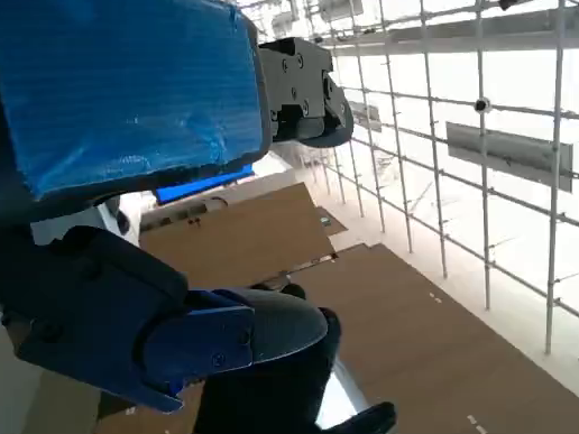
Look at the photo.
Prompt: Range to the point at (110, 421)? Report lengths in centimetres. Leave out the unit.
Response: 268.7

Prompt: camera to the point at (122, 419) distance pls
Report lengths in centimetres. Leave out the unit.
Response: 267.9

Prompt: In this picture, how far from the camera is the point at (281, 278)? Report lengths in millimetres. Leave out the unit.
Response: 3608

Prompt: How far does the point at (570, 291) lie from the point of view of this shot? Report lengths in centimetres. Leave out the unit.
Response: 298.1

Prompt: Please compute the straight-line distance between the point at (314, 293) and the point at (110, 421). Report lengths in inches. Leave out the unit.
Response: 65.6

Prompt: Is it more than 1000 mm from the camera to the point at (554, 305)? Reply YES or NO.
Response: YES

